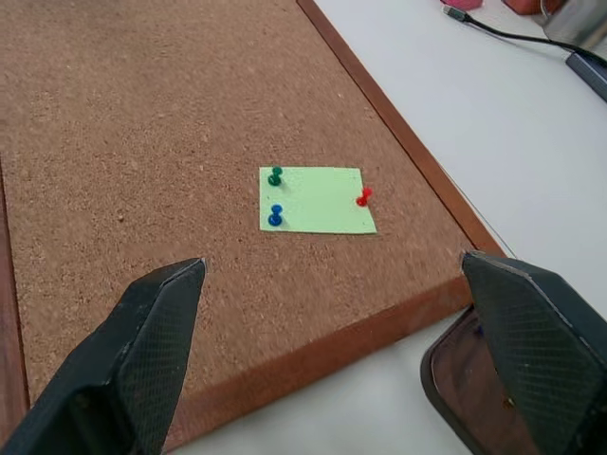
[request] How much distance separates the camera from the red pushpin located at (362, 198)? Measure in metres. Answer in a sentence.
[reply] Measured from the camera, the red pushpin located at (362, 198) is 0.245 m away.
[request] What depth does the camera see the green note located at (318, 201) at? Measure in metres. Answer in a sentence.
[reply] From the viewpoint of this photo, the green note located at (318, 201) is 0.242 m away.
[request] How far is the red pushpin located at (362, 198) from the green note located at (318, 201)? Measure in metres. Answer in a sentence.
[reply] The red pushpin located at (362, 198) and the green note located at (318, 201) sit about 0.030 m from each other.
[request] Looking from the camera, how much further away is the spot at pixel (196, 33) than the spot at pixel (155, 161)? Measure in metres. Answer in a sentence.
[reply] The range offset of the spot at pixel (196, 33) beyond the spot at pixel (155, 161) is 0.072 m.
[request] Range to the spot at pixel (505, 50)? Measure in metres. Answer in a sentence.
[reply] The distance between the lens and the spot at pixel (505, 50) is 0.405 m.
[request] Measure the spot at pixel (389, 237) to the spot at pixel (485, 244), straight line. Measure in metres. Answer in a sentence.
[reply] The distance separating the spot at pixel (389, 237) and the spot at pixel (485, 244) is roughly 0.068 m.
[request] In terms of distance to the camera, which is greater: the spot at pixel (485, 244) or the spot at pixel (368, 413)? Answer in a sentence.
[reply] In terms of distance to the camera, between the spot at pixel (485, 244) and the spot at pixel (368, 413) the larger belongs to the spot at pixel (485, 244).
